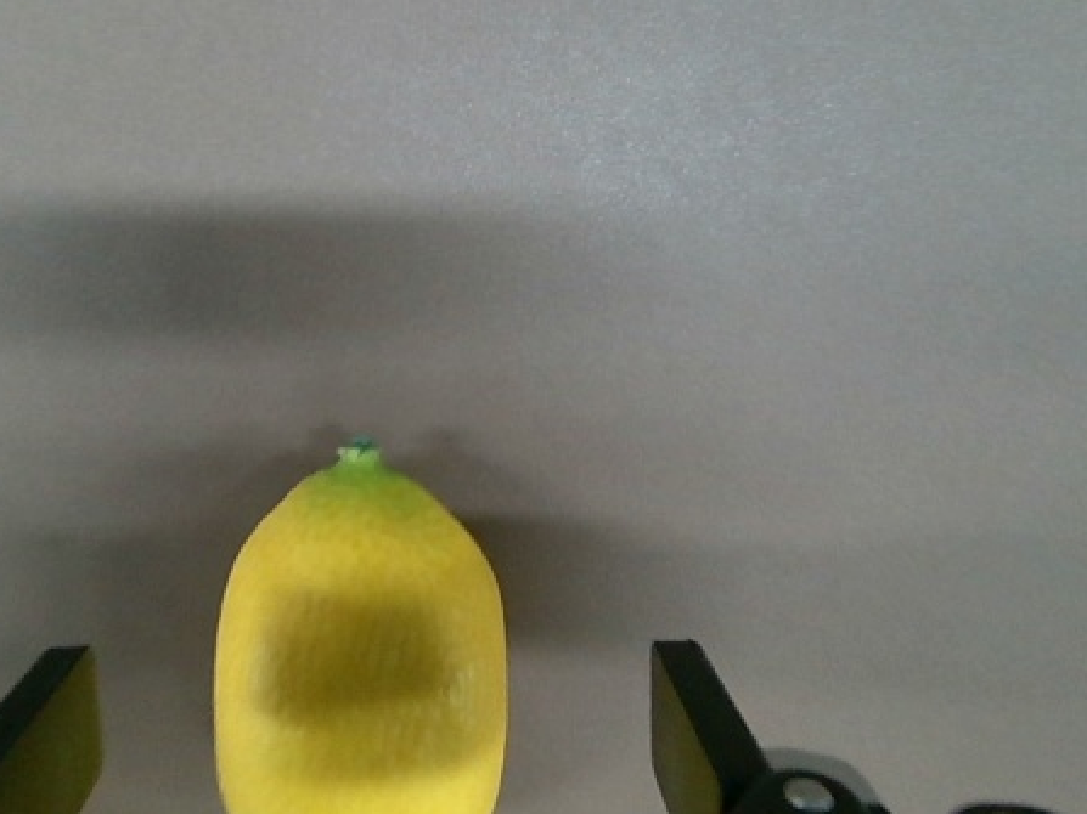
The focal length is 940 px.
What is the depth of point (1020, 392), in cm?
21.0
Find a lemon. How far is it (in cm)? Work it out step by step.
Location: (361, 698)
Endpoints: (215, 666), (504, 666)
Span in pixels = 504 - 215 = 289 px
Actual span ≈ 5.7 cm
Distance = focal length * actual span / span in pixels = 940 * 5.7 / 289 = 18.5 cm
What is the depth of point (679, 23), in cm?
20.1
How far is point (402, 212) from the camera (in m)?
0.21
